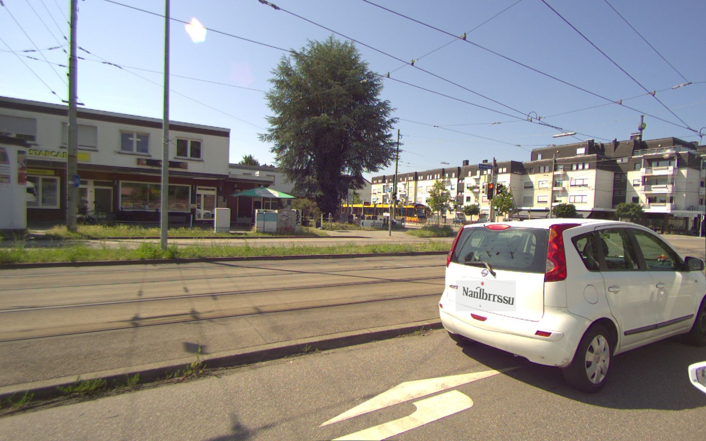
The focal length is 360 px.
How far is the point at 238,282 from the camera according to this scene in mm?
7112

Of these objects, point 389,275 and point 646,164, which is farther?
point 646,164

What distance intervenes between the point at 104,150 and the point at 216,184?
7.52 m

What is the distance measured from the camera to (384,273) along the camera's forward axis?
29.3 feet

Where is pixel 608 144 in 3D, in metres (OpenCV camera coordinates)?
(45.57, -13.55, 65.35)

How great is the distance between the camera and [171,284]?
22.5 ft

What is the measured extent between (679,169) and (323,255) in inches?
2704

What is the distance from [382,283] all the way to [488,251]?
358 centimetres

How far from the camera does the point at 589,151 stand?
6206cm

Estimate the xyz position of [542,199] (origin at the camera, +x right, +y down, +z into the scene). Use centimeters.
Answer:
(3548, -437, 6858)

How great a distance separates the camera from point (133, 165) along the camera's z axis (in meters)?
23.7

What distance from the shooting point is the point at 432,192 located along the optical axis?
3020 inches

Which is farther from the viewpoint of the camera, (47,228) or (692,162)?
(692,162)

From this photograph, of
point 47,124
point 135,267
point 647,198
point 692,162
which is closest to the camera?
point 135,267

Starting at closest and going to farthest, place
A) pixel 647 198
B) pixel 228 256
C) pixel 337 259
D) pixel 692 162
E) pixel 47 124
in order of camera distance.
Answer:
pixel 228 256, pixel 337 259, pixel 47 124, pixel 692 162, pixel 647 198

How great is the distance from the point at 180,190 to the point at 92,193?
12.7 m

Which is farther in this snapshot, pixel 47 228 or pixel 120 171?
pixel 120 171

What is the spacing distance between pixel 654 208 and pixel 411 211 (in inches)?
1544

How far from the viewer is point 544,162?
6856 centimetres

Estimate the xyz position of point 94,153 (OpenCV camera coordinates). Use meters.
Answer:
(-16.35, -4.22, 22.66)

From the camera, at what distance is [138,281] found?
694 cm

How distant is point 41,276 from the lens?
279 inches

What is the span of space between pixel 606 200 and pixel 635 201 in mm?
7241
